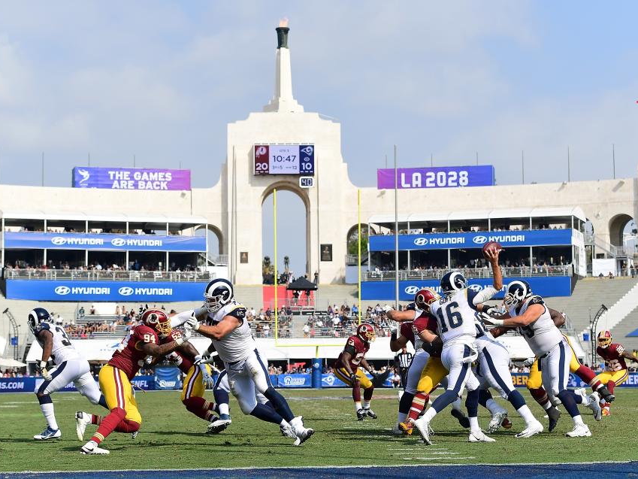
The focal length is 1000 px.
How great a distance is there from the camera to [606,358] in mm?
23445

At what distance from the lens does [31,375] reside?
51.7 meters

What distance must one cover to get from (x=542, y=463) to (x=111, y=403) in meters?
6.22

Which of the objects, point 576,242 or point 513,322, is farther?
point 576,242

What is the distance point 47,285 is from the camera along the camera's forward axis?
2725 inches

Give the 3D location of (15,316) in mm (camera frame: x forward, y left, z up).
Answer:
(65165, 19721, -5028)

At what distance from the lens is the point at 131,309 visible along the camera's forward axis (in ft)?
226

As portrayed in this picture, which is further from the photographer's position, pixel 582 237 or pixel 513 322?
pixel 582 237

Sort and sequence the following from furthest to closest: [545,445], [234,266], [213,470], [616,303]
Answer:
[234,266], [616,303], [545,445], [213,470]

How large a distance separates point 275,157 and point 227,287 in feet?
212

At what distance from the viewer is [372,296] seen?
239 feet

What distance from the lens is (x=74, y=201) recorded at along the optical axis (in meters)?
79.1

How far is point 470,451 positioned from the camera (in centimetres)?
1363

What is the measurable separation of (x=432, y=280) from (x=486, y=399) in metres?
55.1

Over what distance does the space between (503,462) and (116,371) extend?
5.90 m

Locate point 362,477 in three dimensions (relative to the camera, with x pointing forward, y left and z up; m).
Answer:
(11.02, -0.48, -2.62)

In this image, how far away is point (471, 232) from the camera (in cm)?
7341

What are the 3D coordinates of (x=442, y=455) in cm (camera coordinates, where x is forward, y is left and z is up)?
(1318, -164, -284)

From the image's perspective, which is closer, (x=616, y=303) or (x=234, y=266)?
(x=616, y=303)

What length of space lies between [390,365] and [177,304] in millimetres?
21428

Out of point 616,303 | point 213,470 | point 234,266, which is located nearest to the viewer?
point 213,470

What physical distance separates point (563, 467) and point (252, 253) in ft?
221

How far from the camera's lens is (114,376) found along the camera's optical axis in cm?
1470
